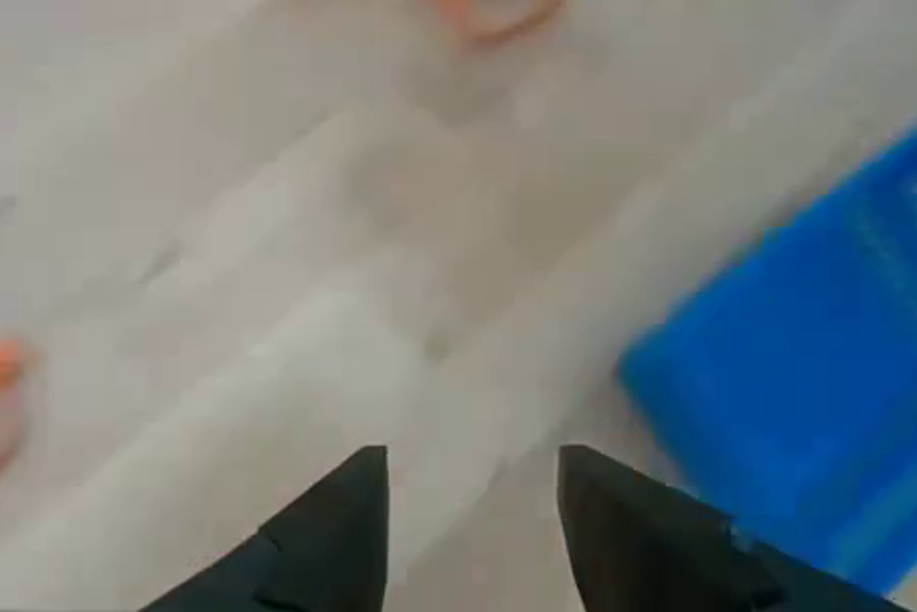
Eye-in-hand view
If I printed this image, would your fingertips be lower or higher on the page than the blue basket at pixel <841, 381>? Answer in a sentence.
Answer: In the image, the fingertips appear lower than the blue basket at pixel <841, 381>.
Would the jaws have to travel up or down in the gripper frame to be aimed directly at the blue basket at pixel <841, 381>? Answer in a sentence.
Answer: In gripper coordinates, pointing straight at the blue basket at pixel <841, 381> requires the gripper to move down.
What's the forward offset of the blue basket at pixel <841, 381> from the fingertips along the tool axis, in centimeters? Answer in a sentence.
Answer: The along-axis distance from the fingertips to the blue basket at pixel <841, 381> works out to 16.4 centimeters.
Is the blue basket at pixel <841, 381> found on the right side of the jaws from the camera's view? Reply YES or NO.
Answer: YES
